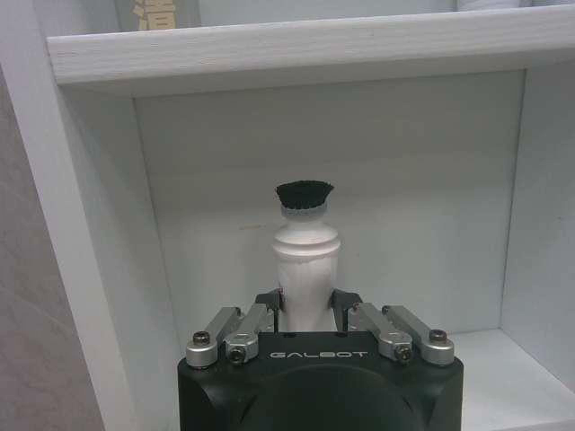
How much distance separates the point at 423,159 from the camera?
8.90 inches

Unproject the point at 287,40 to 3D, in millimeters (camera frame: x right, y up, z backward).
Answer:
(4, 69, -122)

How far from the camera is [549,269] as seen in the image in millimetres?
214

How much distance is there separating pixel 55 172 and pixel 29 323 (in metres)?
0.148

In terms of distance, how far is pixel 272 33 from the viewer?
119 millimetres

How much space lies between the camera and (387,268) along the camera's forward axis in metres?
0.246

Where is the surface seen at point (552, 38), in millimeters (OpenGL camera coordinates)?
(118, 76, -134)

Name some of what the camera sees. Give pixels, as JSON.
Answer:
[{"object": "white bottle", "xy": [305, 270]}]

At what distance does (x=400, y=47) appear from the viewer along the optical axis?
13.1cm

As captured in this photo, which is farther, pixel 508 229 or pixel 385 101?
pixel 508 229

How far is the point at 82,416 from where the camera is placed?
22.2 centimetres

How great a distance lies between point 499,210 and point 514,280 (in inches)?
2.32

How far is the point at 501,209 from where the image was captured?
0.242m

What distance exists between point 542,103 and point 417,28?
14.1cm

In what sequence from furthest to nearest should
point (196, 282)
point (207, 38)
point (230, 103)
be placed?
point (196, 282)
point (230, 103)
point (207, 38)

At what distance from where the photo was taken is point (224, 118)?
20.5cm

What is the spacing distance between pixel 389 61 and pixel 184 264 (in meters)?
0.181

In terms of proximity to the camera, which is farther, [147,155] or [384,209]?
[384,209]
